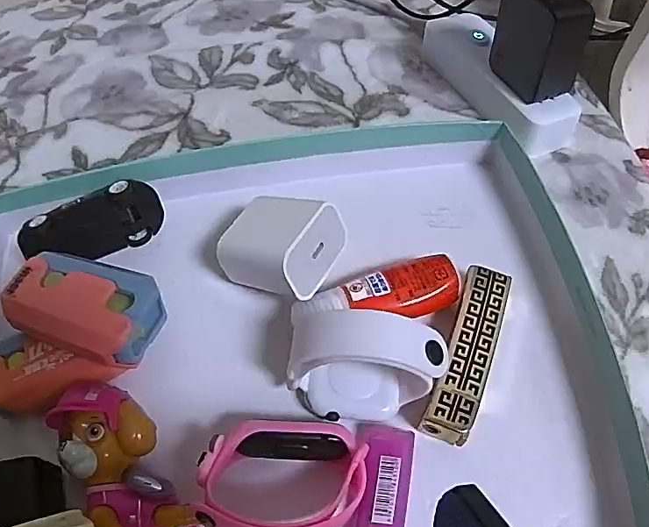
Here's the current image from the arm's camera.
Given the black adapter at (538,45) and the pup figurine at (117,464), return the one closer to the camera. The pup figurine.
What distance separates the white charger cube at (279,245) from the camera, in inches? 8.6 inches.
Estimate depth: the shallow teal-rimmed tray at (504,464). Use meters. 0.209 meters.
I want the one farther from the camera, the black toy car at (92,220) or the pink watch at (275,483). The black toy car.
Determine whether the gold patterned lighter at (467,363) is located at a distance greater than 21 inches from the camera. No.
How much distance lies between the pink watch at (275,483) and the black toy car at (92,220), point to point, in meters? 0.151 meters.
